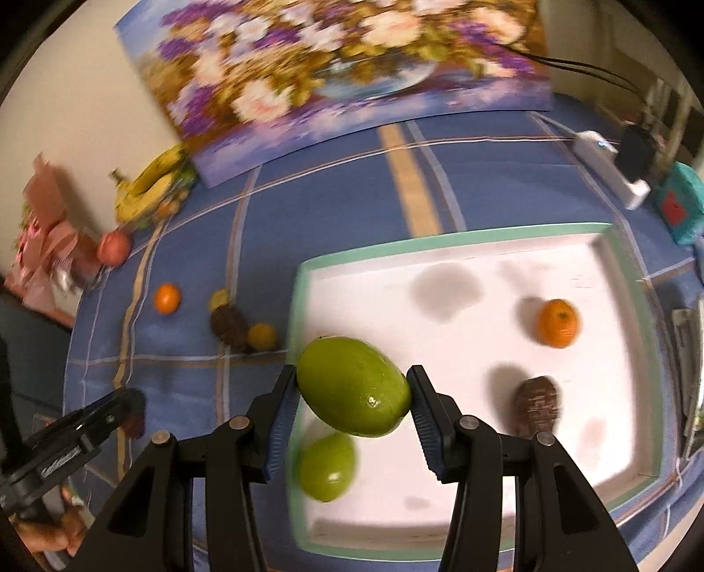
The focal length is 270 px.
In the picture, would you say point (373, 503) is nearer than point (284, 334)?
Yes

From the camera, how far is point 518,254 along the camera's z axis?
19.6cm

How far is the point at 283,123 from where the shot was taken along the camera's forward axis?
0.313 meters

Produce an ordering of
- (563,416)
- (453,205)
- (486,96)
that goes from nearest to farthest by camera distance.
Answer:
1. (563,416)
2. (453,205)
3. (486,96)

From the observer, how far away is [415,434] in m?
0.169

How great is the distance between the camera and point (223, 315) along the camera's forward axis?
0.756 ft

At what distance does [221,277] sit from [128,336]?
8.31 inches

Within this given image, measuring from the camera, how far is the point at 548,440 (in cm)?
6.1

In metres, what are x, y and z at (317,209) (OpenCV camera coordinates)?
(-0.036, -0.100, 0.278)

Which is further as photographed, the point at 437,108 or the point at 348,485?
the point at 437,108

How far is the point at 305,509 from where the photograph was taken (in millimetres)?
156

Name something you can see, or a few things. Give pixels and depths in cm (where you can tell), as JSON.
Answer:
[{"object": "green fruit", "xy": [352, 385], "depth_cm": 9.7}, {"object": "tray", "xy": [634, 282]}, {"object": "brown fruit", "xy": [538, 405], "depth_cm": 12.6}, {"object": "orange", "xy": [558, 322], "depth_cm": 14.5}]

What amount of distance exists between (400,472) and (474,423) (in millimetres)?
118

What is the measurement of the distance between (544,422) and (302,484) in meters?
0.160

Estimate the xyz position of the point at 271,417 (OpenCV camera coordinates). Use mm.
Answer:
(-27, 39, 82)

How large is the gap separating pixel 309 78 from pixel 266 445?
0.388 metres

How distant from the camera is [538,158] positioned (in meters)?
0.229

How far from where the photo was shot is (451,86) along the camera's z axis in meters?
0.262
